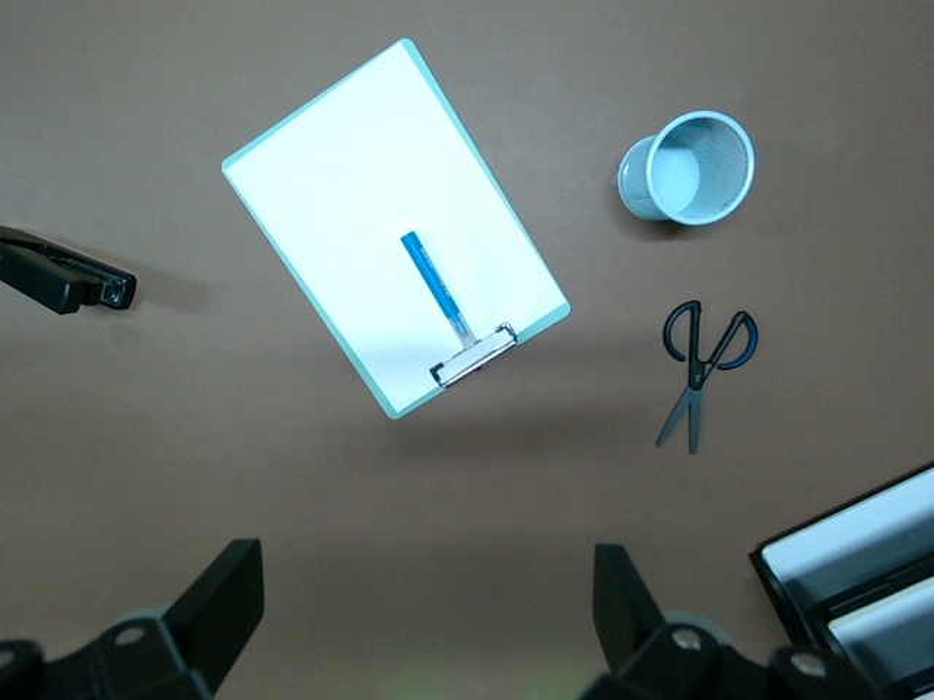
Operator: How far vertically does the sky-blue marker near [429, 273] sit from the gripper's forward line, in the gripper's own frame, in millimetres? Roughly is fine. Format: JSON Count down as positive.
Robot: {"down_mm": -92}
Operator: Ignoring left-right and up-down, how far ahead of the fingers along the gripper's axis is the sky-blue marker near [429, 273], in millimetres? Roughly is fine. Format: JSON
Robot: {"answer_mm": 410}
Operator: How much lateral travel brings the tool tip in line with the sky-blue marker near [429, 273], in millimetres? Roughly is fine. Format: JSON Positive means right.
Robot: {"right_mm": -25}
